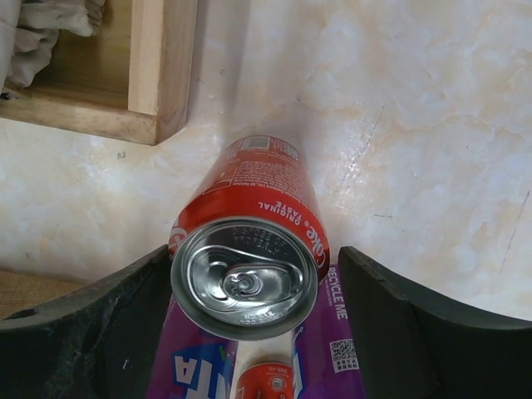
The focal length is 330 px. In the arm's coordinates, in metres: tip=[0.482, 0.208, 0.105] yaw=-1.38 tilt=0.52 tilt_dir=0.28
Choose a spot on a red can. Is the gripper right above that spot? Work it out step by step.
Red can: at (250, 249)
Spot straight below the gripper: (257, 246)
Gap right in the image ~ -0.001 m
Gap up in the image ~ 0.017 m
Image right, in the arm's axes = (cos(yaw), sin(yaw)) = (cos(-1.38), sin(-1.38)) = (0.190, -0.982)
Image up, in the arm's axes = (-sin(yaw), cos(yaw)) = (0.982, 0.190)
Move = gap right * image right + gap up * image up = -0.001 * (0.190, -0.982) + 0.017 * (0.982, 0.190) = (0.017, 0.004) m
Goal = tip + move = (0.482, 0.208) + (0.017, 0.004) = (0.499, 0.212) m
Length of the move = sqrt(0.017**2 + 0.004**2) = 0.017 m
Lined up (within 0.02 m)? 0.017 < 0.02, so yes
